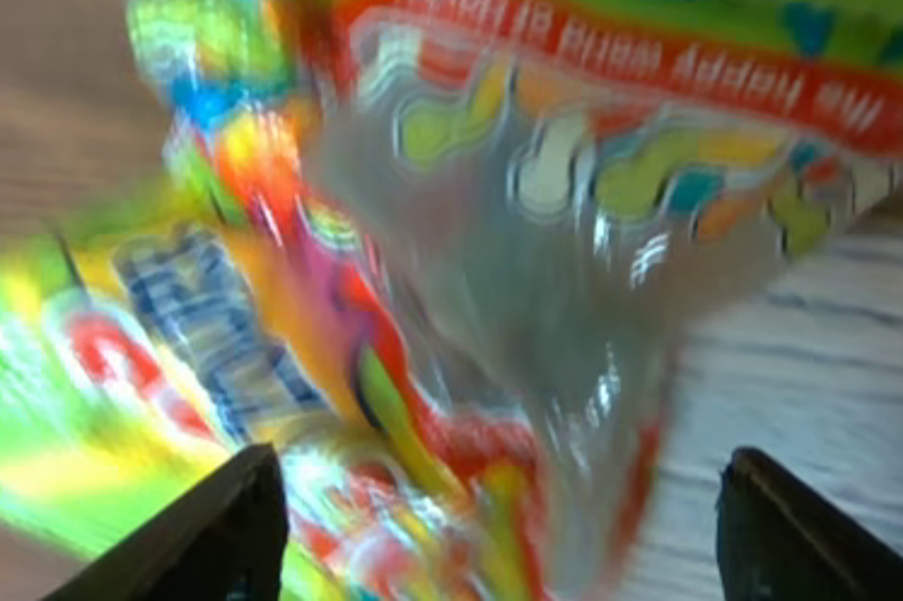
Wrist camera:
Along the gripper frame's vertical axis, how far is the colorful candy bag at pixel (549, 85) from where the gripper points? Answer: up: 4.1cm
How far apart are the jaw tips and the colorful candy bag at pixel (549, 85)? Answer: roughly 5.2cm
